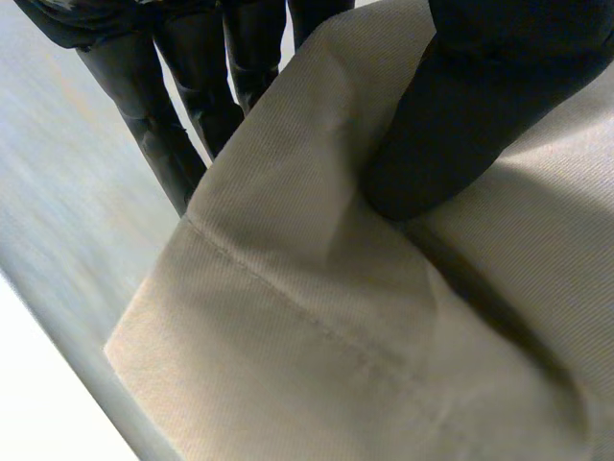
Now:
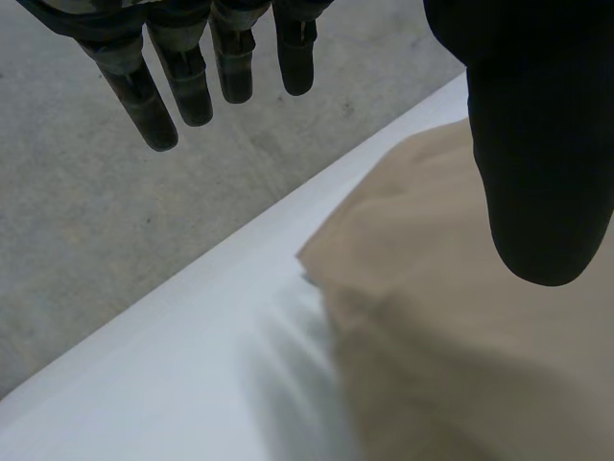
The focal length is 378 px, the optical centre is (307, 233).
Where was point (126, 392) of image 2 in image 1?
out of view
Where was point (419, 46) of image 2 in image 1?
out of view
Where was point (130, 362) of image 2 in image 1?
out of view
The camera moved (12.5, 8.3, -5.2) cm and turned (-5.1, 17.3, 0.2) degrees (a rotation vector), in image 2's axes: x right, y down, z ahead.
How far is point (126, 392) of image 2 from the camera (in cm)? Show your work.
Same point in image 1: out of view, so can't triangulate
Estimated depth ~ 35.7 cm
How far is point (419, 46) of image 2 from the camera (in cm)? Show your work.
Same point in image 1: out of view, so can't triangulate
Estimated depth ~ 76.4 cm
